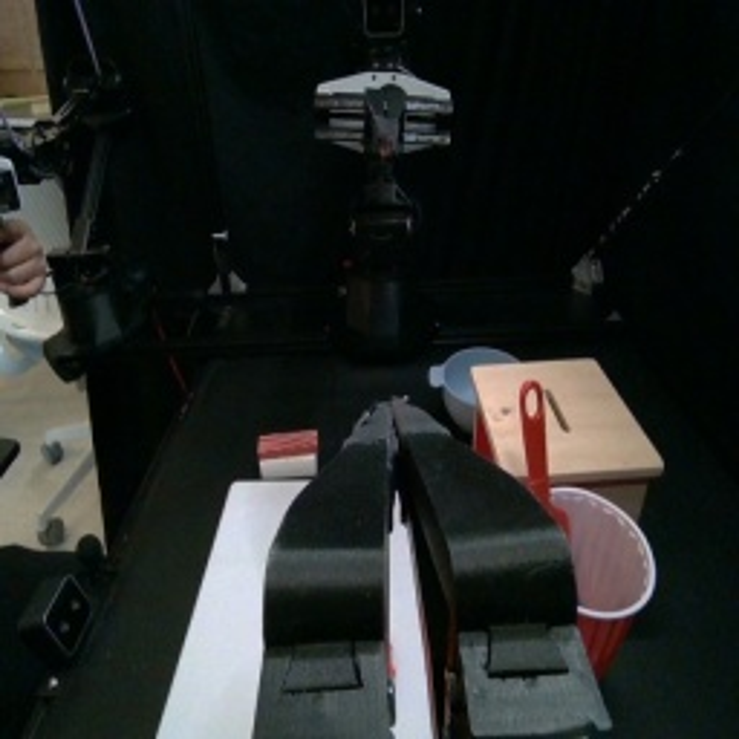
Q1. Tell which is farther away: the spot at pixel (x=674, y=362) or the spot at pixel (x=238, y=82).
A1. The spot at pixel (x=238, y=82) is the farther one.

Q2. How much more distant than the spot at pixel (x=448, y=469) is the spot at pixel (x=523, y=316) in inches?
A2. Roughly 32.2 inches farther from the camera.

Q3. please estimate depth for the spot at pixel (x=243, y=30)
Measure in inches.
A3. Roughly 32.3 inches.

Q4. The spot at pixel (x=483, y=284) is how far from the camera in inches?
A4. 39.1 inches, roughly.

